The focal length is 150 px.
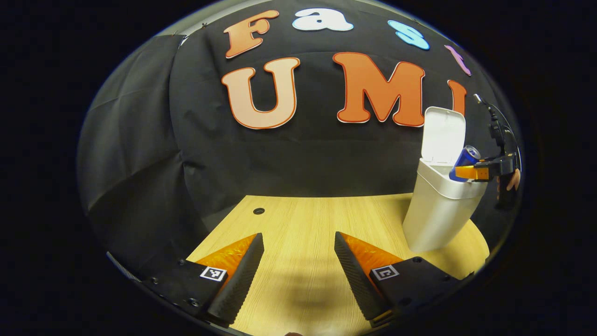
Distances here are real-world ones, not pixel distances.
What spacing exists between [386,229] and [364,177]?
244mm

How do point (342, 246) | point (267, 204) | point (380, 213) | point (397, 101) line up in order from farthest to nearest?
point (267, 204) > point (380, 213) > point (397, 101) > point (342, 246)

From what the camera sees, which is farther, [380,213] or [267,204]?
[267,204]

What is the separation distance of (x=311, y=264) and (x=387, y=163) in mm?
476

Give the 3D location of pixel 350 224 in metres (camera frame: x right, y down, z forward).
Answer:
(0.184, 0.213, 0.470)

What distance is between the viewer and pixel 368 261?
0.081 metres

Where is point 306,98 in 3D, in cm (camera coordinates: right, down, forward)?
(2.8, -27.0, 44.1)

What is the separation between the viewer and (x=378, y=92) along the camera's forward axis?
0.389 meters

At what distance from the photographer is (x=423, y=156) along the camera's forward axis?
355 mm

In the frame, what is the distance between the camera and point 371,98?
1.328 feet

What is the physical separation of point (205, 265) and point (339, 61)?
60.5cm

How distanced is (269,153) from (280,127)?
118 millimetres

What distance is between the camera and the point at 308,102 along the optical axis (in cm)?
44.7

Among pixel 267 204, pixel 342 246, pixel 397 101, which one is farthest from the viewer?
pixel 267 204

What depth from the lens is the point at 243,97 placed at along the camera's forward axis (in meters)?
0.458

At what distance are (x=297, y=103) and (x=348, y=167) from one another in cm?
31.9

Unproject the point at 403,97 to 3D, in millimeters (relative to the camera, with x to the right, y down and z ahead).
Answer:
(378, -300, 374)

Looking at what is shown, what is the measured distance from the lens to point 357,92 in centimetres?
40.4

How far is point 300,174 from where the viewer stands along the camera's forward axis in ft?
1.880

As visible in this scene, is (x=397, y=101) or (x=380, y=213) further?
(x=380, y=213)

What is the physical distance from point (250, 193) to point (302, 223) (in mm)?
290

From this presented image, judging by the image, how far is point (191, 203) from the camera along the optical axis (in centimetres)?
51.8
